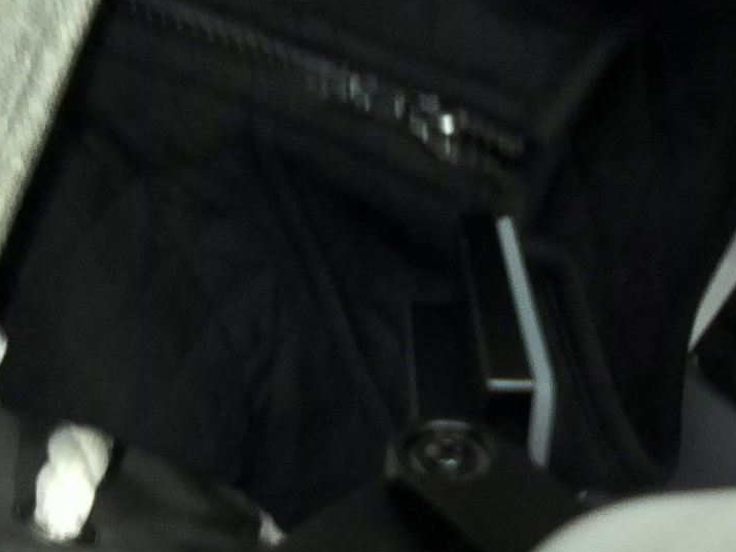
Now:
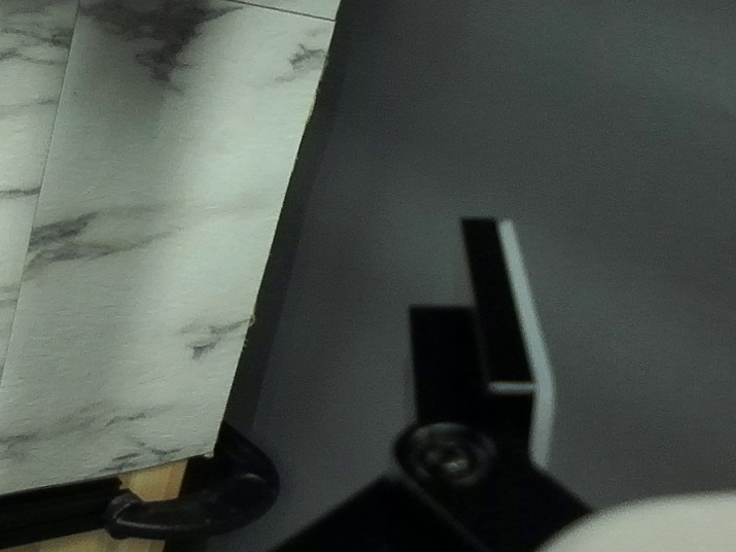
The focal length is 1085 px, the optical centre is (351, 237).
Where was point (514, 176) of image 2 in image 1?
out of view
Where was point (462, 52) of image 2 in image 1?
out of view
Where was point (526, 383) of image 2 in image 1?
on the gripper
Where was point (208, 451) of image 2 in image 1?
out of view
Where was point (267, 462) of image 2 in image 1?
out of view
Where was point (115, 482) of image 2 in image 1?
out of view
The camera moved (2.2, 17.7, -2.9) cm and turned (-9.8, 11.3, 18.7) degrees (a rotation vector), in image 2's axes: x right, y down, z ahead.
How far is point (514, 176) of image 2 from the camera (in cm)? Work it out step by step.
In image 1: out of view, so can't triangulate
Depth by eye ≈ 55.2 cm
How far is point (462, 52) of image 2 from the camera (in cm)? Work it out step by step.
In image 1: out of view, so can't triangulate
Depth by eye ≈ 57.0 cm
